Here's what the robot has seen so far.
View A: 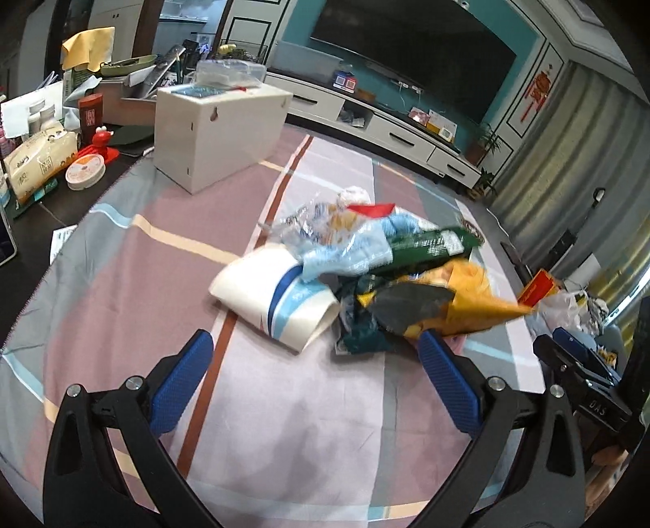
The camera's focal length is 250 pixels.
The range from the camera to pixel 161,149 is 255mm.
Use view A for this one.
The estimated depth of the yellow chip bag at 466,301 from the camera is 148mm.
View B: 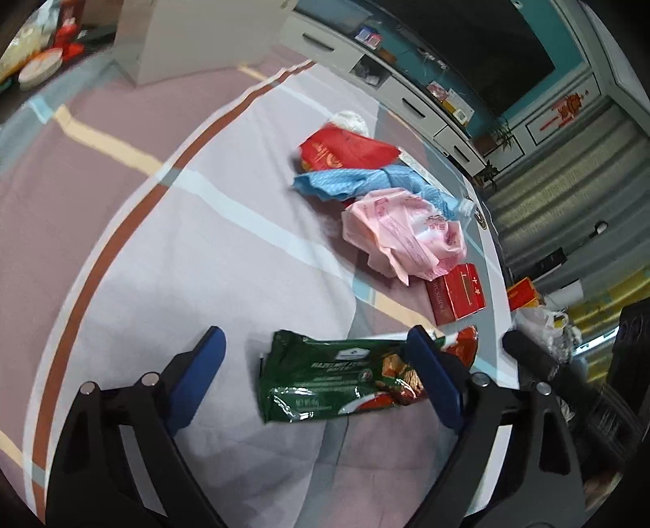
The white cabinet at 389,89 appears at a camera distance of 1417mm.
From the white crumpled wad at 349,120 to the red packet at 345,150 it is 87mm.
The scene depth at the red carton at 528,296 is 948mm.
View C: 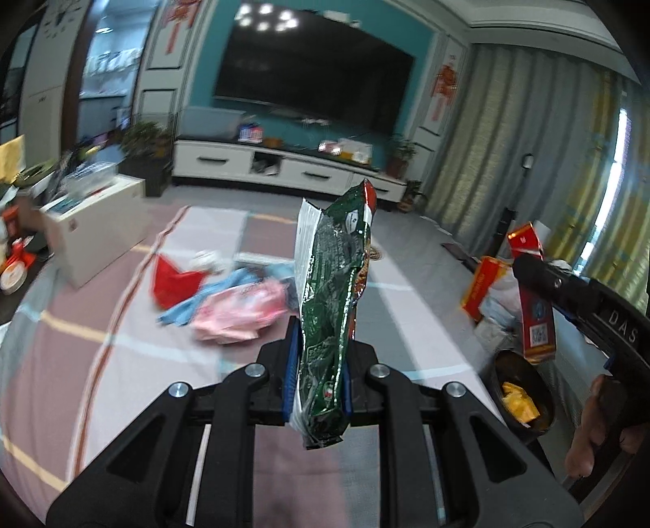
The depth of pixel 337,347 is 88mm.
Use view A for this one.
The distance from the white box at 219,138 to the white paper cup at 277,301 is 207mm.
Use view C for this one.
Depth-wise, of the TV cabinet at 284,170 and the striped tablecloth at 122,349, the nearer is the striped tablecloth.
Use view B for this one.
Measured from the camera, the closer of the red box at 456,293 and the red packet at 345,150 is the red packet.
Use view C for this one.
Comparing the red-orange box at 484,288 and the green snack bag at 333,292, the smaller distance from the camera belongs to the green snack bag.
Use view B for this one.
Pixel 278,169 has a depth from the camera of 184mm.
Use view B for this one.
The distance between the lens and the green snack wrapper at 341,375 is 125mm.
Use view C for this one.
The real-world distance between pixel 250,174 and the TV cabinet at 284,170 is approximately 272mm.
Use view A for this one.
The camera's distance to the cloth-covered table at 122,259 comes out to 183mm.
